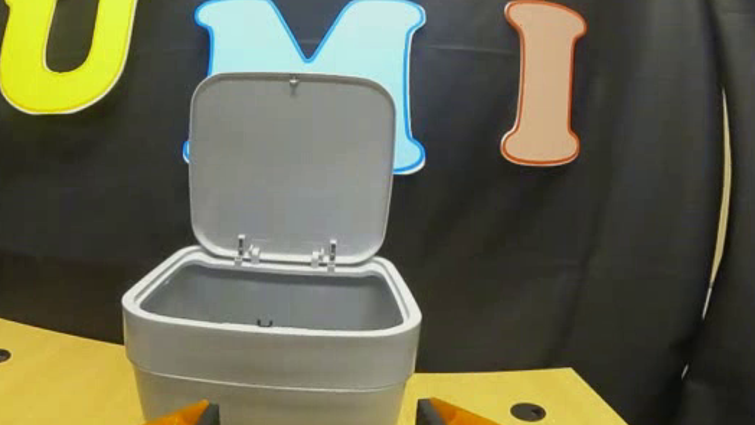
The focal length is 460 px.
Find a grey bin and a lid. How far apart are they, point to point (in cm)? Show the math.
Grey bin: pixel (232, 301), depth ≈ 44.8 cm
Lid: pixel (290, 128), depth ≈ 40.9 cm
Gap across the image ≈ 19.7 cm
Depth gap = 44.8 - 40.9 = 3.9 cm
Distance = √(gap across the image² + depth gap²) = √(19.7² + 3.9²) = 20.1 cm
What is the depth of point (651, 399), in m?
0.650
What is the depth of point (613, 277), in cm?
67.0
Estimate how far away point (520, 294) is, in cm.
71.1
